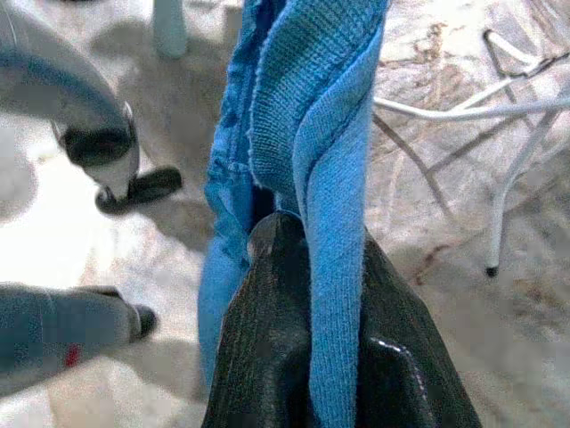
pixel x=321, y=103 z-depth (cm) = 6
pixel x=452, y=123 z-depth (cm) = 101
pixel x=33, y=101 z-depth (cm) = 34
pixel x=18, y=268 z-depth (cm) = 72
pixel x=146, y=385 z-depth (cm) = 70
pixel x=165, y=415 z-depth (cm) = 70
